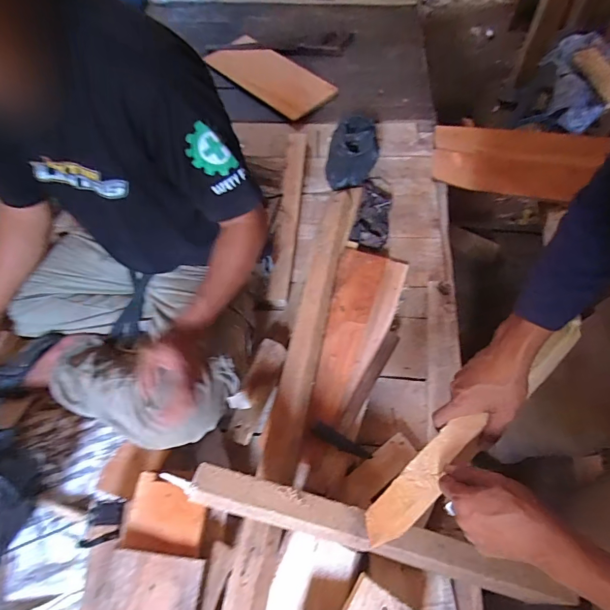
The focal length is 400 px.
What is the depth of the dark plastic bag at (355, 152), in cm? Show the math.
Edges: (360, 113), (345, 189)
Actual size ≈ 20.9 cm
Apparent size = √((360 - 345)² + (189 - 113)²) = 77 px
Distance = focal length × actual size / apparent size = 400 × 20.9 / 77 = 108.6 cm
